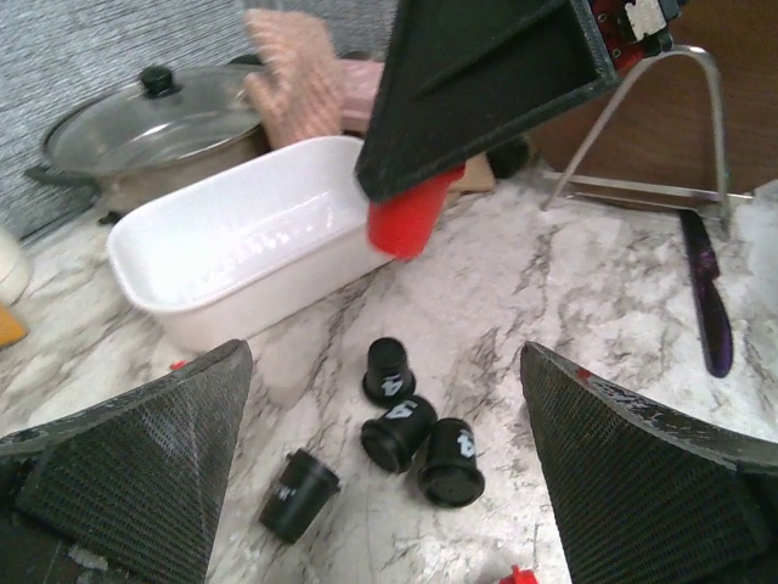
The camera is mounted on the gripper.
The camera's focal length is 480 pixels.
Seen through the back of a slide of this image, which side holds the shallow white plastic basket @ (x=232, y=260), left or right?
A: left
B: right
Answer: B: right
Compared with the right side of the image, does the left side show more or less of the shallow white plastic basket @ (x=232, y=260)?
A: less
B: more
Answer: B: more
